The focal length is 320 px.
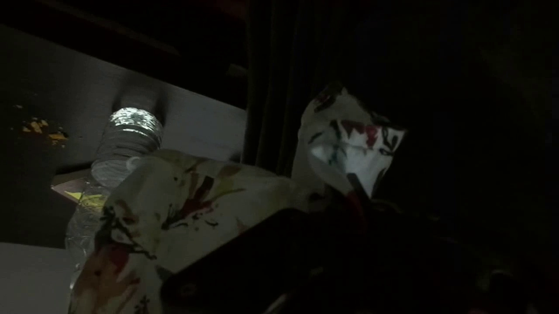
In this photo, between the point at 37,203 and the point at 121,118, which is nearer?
the point at 121,118

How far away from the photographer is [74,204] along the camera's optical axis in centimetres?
53.9

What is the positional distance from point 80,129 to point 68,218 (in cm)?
26.6

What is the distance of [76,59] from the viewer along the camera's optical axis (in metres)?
0.317

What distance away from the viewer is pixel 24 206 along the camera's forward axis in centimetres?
53.2

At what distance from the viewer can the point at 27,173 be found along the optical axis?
0.462m

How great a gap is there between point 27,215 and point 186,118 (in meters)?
0.395

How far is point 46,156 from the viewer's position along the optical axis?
0.434 m

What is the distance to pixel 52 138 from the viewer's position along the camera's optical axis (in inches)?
15.98

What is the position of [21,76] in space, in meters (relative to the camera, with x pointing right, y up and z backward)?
(-0.265, 0.083, -0.328)

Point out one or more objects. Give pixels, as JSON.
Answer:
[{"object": "clothing", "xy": [209, 196]}, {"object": "clear bottle", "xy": [131, 139]}]

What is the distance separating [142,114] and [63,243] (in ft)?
1.549

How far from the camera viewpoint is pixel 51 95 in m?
0.351

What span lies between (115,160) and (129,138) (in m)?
0.033

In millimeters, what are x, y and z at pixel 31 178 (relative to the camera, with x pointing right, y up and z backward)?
(-367, -30, -472)

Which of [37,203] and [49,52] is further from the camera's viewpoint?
[37,203]

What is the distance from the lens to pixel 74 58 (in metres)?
0.315

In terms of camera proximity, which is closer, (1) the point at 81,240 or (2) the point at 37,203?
(1) the point at 81,240
